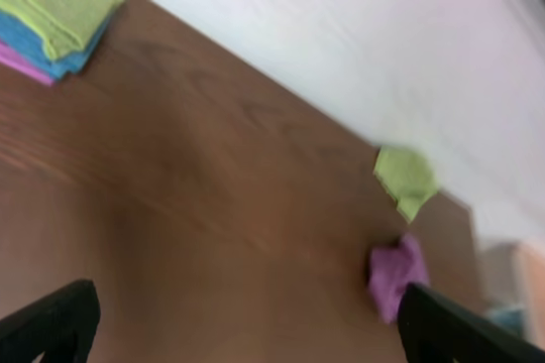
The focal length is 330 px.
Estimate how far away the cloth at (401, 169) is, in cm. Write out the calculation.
Real size: about 16.9 cm
Endpoints: (387, 147), (423, 203)
Size in the image = sqrt((423 - 387)^2 + (203 - 147)^2) = 67 px
Depth = focal length * real size / size in the image = 330 * 16.9 / 67 = 83.2 cm
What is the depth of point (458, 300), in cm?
84.2
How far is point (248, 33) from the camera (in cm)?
60.6
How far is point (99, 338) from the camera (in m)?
0.374
